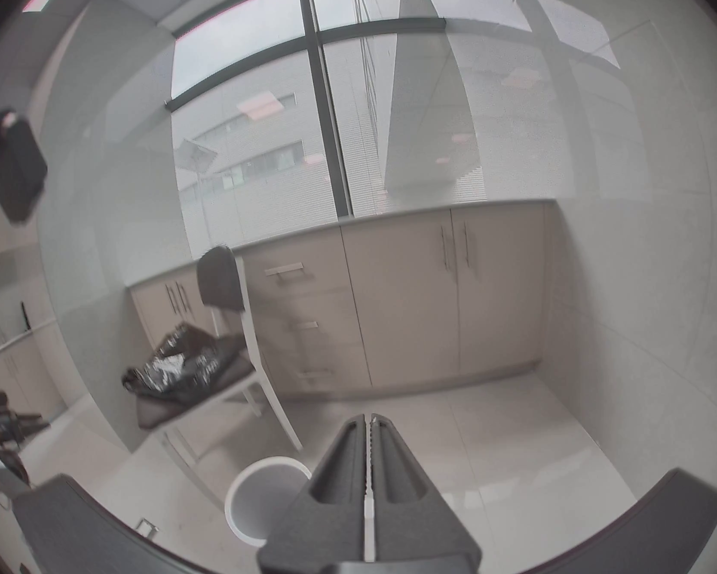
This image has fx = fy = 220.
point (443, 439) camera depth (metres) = 0.680
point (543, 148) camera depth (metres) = 0.591
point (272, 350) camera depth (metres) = 0.894
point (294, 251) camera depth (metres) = 0.772
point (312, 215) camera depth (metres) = 1.267
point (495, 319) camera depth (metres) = 0.764
